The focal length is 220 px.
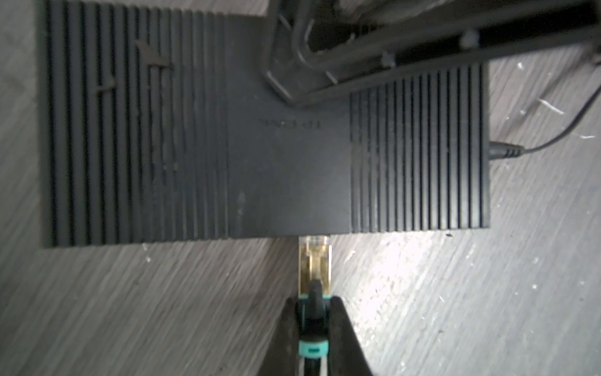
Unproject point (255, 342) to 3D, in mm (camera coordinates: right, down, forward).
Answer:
(-19, 62, 99)

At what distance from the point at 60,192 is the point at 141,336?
6.1 centimetres

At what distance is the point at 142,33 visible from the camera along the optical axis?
0.071 m

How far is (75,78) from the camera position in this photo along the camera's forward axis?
69 millimetres

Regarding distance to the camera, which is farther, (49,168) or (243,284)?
(243,284)

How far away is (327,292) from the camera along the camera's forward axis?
0.086 meters

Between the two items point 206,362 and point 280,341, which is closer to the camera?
point 280,341

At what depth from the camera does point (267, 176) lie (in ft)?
0.250

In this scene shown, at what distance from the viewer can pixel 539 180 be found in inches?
4.26

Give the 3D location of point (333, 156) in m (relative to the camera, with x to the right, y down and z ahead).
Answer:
(0.012, -0.010, 0.077)

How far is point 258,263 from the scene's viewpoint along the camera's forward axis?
0.321 feet

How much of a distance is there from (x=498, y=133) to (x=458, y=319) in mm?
88

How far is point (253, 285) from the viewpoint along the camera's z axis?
0.098m

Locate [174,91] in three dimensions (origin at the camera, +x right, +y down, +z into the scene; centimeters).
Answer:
(-4.0, -2.9, 7.3)

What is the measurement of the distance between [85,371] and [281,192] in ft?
0.343

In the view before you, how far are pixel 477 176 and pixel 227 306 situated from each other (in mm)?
110

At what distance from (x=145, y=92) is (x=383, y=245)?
0.105 metres

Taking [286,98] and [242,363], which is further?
[242,363]

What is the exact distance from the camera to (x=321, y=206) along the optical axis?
7.7 centimetres

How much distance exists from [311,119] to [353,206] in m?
0.032

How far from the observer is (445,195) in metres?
0.078
